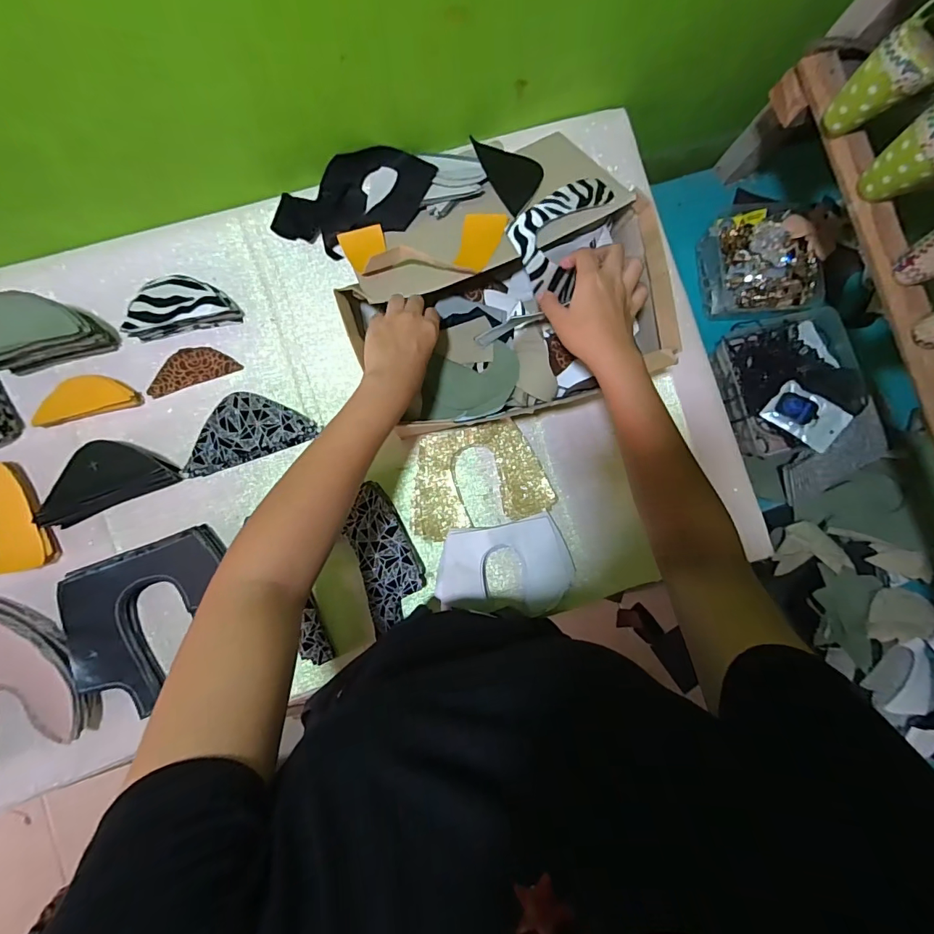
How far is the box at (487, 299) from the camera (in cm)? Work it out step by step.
Edges: (357, 357), (666, 259)
Real size: about 37.2 cm
Apparent size = sqrt((666 - 357)^2 + (357 - 259)^2) = 324 px
Focal length: about 460 px
Depth = focal length * real size / apparent size = 460 * 37.2 / 324 = 52.8 cm
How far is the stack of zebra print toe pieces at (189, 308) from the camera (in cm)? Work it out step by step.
Edges: (119, 330), (239, 305)
Real size: about 14.2 cm
Apparent size = sqrt((239 - 119)^2 + (330 - 305)^2) = 123 px
Depth = focal length * real size / apparent size = 460 * 14.2 / 123 = 53.1 cm
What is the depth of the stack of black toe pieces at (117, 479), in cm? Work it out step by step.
Edges: (36, 523), (177, 466)
Real size: about 17.4 cm
Apparent size = sqrt((177 - 36)^2 + (523 - 466)^2) = 152 px
Depth = focal length * real size / apparent size = 460 * 17.4 / 152 = 52.7 cm
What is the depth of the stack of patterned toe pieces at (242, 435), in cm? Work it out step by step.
Edges: (182, 469), (316, 423)
Real size: about 16.9 cm
Apparent size = sqrt((316 - 182)^2 + (469 - 423)^2) = 142 px
Depth = focal length * real size / apparent size = 460 * 16.9 / 142 = 54.7 cm
